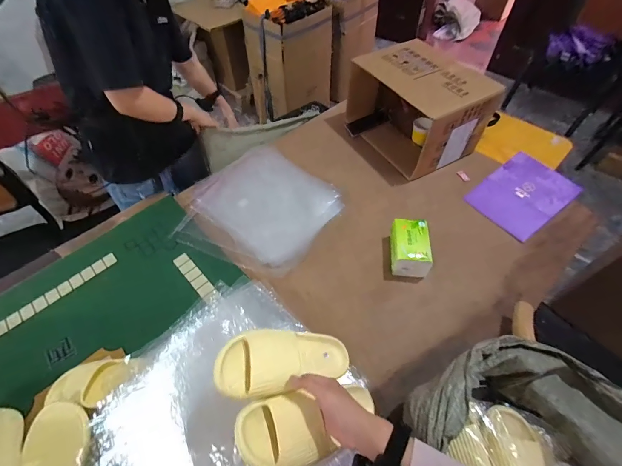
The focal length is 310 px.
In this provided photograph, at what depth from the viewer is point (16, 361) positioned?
0.72 meters

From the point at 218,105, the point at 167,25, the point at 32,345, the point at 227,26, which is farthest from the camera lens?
the point at 227,26

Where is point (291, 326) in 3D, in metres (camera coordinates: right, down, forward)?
(-0.044, 0.215, 0.699)

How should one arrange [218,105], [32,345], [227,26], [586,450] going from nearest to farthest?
1. [586,450]
2. [32,345]
3. [218,105]
4. [227,26]

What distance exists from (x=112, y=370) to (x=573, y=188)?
123.6 cm

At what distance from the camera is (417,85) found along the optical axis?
0.88m

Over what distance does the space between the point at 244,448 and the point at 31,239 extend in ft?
4.06

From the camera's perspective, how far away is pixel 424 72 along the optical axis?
0.89 m

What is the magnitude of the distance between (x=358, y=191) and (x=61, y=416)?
0.91 meters

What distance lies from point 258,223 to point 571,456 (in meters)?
0.81

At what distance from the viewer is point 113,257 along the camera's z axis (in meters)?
0.83

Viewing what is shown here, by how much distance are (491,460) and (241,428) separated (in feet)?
1.30

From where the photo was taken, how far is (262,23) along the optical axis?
159.1cm

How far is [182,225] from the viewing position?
875mm

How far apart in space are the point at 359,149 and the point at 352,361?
2.340 ft

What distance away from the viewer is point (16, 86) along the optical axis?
1837mm

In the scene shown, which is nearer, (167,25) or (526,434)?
(526,434)

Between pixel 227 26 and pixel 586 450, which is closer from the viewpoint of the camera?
pixel 586 450

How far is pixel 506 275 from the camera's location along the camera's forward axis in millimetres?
769

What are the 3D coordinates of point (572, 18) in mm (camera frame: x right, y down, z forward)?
(1289, -1058, 1507)

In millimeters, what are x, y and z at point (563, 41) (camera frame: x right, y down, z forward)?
(1314, -995, 1591)

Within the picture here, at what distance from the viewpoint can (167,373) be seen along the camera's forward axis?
24.56 inches

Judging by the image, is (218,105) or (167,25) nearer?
(167,25)
